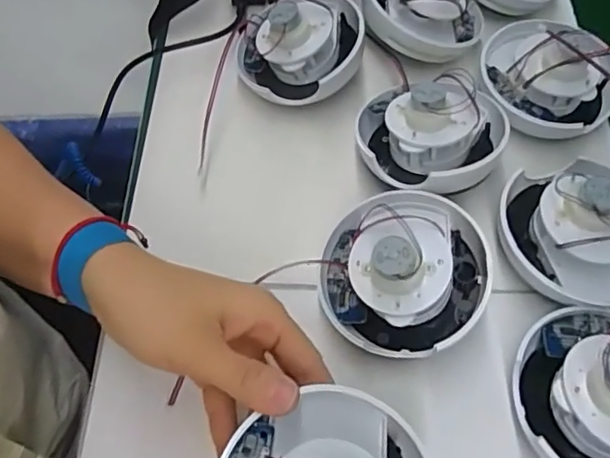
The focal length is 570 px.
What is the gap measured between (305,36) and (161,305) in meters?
0.23

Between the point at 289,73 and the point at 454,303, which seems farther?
the point at 289,73

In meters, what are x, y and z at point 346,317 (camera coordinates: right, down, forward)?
(0.027, 0.054, 0.375)

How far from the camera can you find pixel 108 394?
0.37m

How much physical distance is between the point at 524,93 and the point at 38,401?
0.40 meters

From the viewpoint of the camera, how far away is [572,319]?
367mm

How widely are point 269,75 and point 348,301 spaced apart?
20.0 centimetres

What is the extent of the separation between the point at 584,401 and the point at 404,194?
0.513 feet

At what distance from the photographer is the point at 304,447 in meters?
0.29

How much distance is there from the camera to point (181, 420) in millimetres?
373

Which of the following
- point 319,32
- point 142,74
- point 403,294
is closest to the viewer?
point 403,294

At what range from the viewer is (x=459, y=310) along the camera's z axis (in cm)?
37.4

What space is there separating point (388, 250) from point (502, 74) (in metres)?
0.19

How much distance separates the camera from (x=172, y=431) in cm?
37.2

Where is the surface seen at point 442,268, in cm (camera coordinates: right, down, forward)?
(8.3, 2.2, 34.8)

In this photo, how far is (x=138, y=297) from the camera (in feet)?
0.99

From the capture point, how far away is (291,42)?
42.1 cm

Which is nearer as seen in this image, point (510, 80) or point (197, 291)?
point (197, 291)

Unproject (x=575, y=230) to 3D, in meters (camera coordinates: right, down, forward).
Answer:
(0.171, -0.001, 0.362)

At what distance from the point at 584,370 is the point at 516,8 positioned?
1.005ft

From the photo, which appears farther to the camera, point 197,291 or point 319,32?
point 319,32

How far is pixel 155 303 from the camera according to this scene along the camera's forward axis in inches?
11.79

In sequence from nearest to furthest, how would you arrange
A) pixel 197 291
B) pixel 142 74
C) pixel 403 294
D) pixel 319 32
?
1. pixel 197 291
2. pixel 403 294
3. pixel 319 32
4. pixel 142 74
